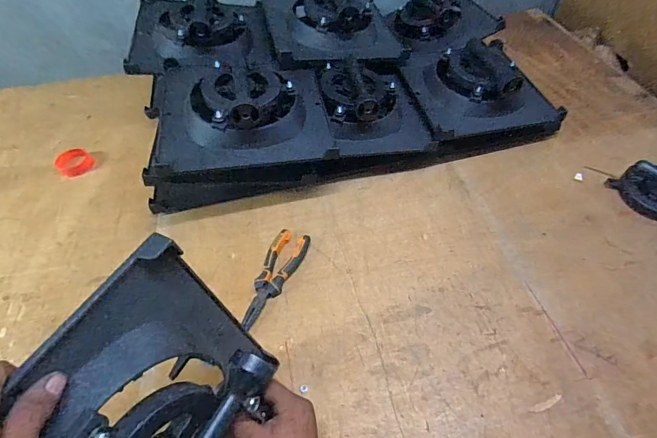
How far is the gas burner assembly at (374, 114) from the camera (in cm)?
78.2
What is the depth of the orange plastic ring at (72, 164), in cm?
83.1
